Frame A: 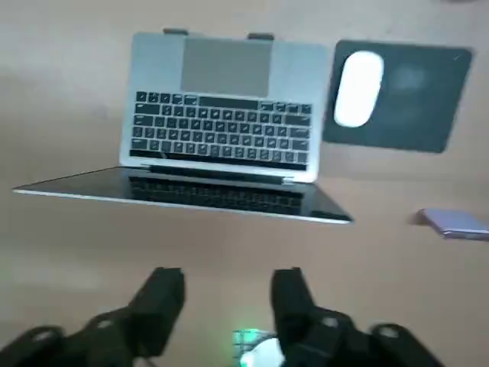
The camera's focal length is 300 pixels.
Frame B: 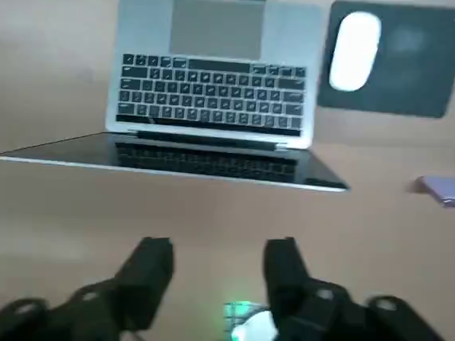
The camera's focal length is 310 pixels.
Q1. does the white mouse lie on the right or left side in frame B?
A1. right

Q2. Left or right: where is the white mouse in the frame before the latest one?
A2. right

